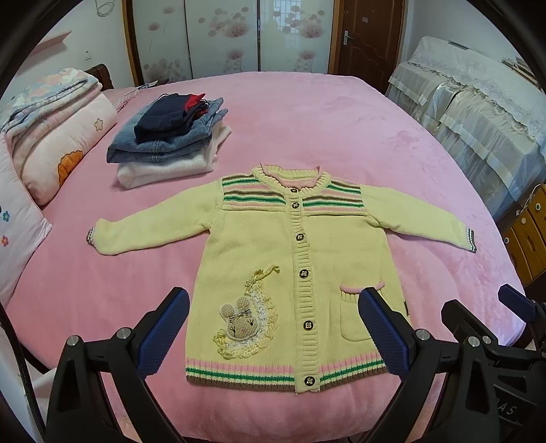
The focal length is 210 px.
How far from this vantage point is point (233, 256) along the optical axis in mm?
304

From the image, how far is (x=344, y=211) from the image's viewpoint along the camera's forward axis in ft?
1.170

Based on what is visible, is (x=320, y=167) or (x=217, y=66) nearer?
(x=320, y=167)

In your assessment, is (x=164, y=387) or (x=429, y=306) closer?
(x=164, y=387)

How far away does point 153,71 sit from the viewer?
4.814 feet

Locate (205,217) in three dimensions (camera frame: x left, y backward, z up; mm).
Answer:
(113, -345, 25)

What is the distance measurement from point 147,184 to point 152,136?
0.384ft

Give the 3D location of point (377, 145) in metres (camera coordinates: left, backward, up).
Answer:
(-0.302, -0.517, 0.249)

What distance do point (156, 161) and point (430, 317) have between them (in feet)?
1.984

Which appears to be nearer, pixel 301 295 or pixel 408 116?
pixel 301 295

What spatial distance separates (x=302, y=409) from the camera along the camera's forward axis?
0.185m

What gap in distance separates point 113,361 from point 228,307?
0.219m

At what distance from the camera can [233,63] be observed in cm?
152.9

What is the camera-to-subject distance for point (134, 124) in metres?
0.385

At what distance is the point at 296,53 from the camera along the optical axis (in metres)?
1.449

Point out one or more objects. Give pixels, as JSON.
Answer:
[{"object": "pillows", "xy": [20, 232]}]

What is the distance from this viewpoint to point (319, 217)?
353mm

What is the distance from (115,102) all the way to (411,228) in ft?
5.178
